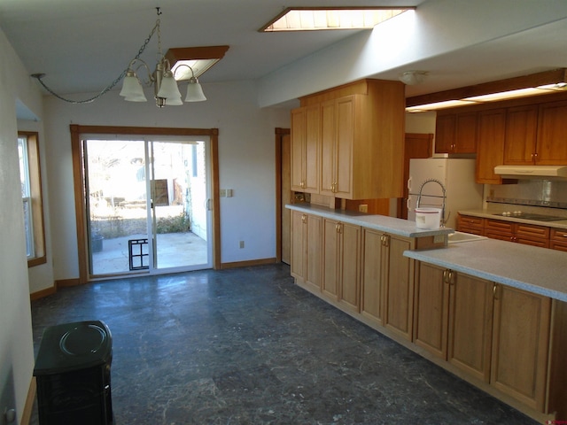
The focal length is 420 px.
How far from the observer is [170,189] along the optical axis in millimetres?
5859

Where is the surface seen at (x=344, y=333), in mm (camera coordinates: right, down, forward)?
(558, 1111, 3834)

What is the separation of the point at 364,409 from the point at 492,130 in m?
4.21

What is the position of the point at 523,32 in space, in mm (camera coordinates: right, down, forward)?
(1408, -1059, 2451)

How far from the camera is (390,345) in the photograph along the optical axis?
11.7ft

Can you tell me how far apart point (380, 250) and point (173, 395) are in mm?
2040

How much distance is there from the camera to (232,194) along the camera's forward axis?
618cm

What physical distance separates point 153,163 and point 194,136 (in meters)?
0.68

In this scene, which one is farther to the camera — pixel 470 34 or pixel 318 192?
pixel 318 192

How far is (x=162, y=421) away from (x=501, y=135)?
196 inches

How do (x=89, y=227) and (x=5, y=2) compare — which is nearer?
(x=5, y=2)

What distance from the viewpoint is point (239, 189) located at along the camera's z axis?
6.21 meters

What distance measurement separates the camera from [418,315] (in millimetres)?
3283

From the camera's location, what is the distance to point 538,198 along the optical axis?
5.27 metres

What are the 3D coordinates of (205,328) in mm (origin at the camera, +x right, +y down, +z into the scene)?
(-736, 1106, 3963)

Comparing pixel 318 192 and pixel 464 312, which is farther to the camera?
pixel 318 192

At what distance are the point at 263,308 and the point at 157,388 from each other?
171 cm

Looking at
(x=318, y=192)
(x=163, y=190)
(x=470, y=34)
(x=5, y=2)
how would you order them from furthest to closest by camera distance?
1. (x=163, y=190)
2. (x=318, y=192)
3. (x=470, y=34)
4. (x=5, y=2)

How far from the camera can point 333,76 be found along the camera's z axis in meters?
4.27

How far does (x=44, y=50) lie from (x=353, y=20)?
97.2 inches

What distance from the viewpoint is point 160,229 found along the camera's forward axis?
5883 mm

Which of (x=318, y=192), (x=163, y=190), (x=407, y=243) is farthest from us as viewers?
(x=163, y=190)

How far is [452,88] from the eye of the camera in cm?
433
